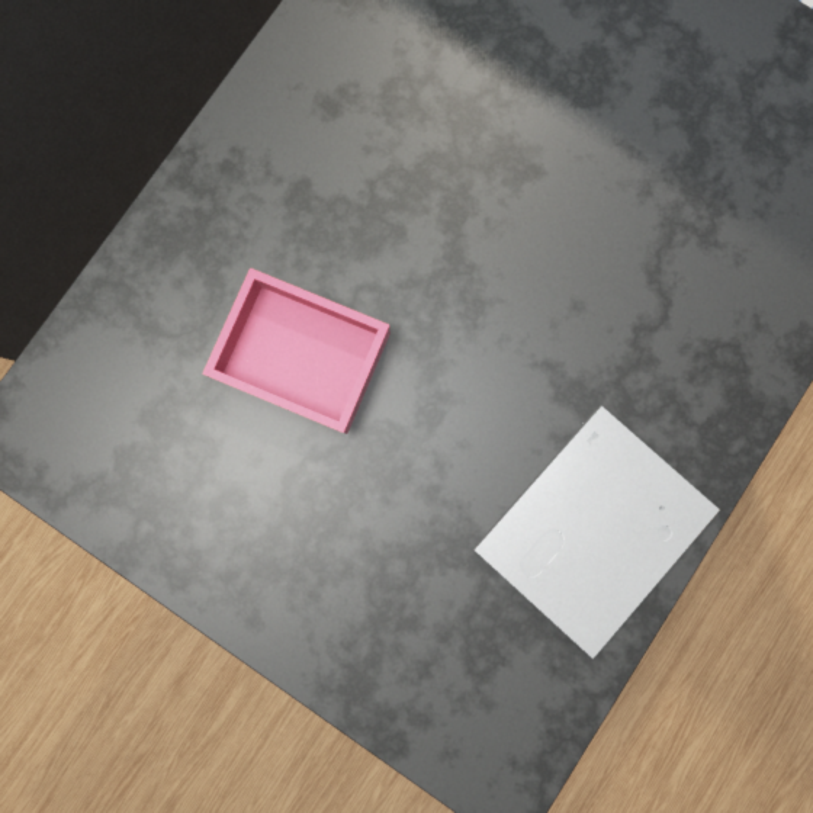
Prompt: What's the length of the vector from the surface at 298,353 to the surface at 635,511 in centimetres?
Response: 31.9

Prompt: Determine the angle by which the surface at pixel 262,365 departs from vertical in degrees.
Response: 90

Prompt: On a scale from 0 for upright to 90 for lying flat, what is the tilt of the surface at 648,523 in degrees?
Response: 90

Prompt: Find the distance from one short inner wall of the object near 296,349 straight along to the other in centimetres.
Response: 11.3

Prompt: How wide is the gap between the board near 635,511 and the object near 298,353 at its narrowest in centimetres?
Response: 14.6

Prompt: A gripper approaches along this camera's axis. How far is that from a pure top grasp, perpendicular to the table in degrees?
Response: 5

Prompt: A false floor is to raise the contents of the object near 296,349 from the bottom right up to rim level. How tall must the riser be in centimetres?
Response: 2.5

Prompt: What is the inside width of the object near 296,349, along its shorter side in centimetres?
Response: 8.3

